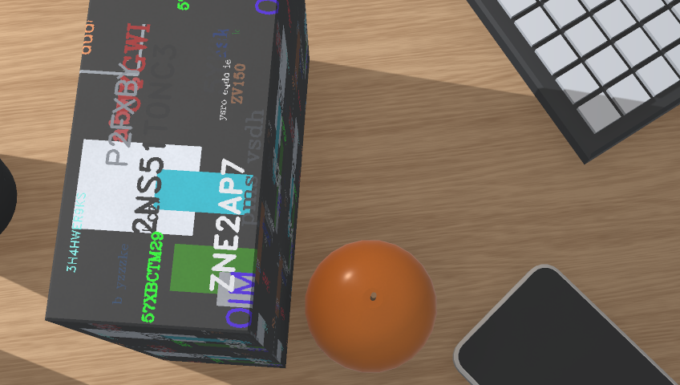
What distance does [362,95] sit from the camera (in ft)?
1.63

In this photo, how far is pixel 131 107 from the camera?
0.29m

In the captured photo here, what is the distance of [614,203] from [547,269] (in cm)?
5.4

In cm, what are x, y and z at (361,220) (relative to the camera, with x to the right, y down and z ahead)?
(1.1, 1.5, 48.1)

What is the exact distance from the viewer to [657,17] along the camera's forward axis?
0.49 m

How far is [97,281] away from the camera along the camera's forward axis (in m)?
0.28

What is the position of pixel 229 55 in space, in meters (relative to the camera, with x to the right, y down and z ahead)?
(-0.035, -0.043, 0.293)

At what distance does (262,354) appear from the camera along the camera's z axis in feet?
1.19

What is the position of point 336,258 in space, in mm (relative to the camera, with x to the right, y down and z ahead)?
(-2, 31, 428)

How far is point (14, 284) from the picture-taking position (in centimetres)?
47.2

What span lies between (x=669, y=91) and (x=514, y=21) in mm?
89

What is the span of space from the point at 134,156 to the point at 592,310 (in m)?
0.27

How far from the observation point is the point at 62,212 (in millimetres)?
280

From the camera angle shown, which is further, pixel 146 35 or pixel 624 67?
pixel 624 67

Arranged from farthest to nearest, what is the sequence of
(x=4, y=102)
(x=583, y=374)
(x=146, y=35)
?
(x=4, y=102)
(x=583, y=374)
(x=146, y=35)

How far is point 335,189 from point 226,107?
0.657 feet

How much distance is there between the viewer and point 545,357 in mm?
456

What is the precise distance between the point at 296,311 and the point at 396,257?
0.07m

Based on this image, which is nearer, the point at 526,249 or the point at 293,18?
the point at 293,18

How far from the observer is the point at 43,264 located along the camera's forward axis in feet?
1.56

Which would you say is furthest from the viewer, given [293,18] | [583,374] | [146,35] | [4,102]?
[4,102]

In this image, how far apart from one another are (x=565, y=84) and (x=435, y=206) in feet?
0.30

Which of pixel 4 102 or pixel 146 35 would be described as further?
pixel 4 102
